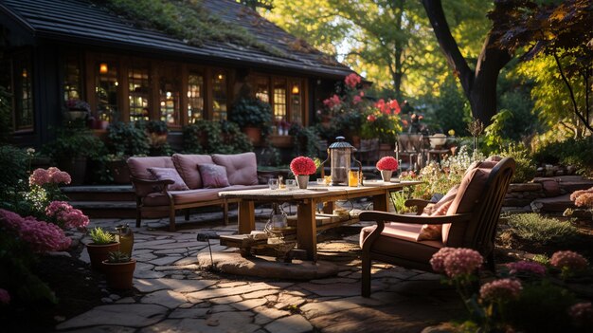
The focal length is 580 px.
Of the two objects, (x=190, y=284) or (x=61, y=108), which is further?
(x=61, y=108)

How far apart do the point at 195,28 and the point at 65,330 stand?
1163cm

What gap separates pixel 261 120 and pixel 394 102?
11.7 feet

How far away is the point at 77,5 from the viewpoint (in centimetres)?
1362

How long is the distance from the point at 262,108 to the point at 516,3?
8.69 meters

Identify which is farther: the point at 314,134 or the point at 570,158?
the point at 314,134

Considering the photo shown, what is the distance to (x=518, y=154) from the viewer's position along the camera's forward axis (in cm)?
903

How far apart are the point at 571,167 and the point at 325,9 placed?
17082 mm

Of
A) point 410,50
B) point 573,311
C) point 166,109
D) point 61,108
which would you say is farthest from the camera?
point 410,50

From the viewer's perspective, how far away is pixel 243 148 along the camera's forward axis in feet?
46.7

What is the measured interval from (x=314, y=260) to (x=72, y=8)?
33.1ft

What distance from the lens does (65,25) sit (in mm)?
11586

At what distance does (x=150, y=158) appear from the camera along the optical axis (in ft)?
30.5

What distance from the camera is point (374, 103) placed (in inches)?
683

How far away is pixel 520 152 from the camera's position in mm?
9094

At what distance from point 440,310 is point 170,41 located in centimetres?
1075

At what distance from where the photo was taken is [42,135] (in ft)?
37.8

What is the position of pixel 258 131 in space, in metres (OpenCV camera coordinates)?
(-0.99, -0.90, 14.85)

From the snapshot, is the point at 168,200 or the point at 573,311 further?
the point at 168,200

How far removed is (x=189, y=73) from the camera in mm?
14289

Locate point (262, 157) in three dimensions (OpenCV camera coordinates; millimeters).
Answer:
(-877, -222, 15086)

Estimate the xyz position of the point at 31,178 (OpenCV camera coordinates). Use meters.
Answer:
(-3.16, 0.15, 6.90)

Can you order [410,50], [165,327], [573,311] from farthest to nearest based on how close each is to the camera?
[410,50]
[165,327]
[573,311]
